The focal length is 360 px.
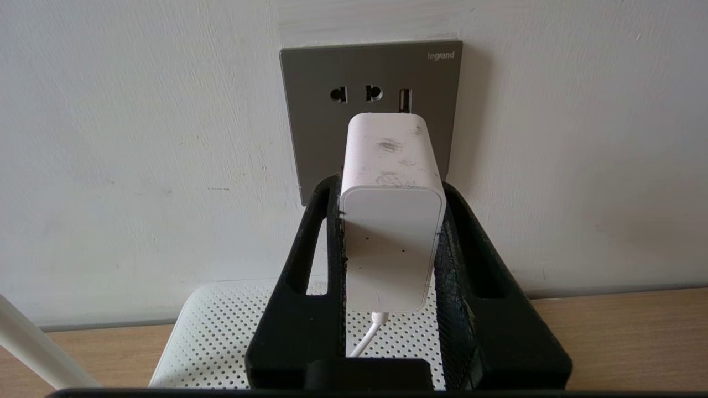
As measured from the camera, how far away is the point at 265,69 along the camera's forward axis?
17.0cm

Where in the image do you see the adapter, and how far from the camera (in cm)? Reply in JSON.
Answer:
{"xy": [391, 221], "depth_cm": 10.5}

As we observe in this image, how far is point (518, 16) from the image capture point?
0.161m

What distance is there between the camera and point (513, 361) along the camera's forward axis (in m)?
0.065

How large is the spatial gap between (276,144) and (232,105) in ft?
0.096

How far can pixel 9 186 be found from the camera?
0.201m

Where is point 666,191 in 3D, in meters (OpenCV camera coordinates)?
(0.203, -0.009, 0.231)

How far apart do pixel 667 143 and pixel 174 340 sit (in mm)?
315

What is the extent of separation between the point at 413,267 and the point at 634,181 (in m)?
0.195

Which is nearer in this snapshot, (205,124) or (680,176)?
(205,124)

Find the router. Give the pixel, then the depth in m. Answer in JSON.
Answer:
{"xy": [222, 331], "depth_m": 0.217}

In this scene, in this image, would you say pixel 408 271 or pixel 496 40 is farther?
pixel 496 40

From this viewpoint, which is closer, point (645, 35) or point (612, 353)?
point (645, 35)

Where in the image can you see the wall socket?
[370,106]

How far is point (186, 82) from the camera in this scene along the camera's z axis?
172mm

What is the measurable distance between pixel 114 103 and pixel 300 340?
170 mm

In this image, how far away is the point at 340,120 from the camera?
176 mm

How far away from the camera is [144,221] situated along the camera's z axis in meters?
0.218

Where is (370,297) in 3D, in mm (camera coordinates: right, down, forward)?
(5, 32, 125)

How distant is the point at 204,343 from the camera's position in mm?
210
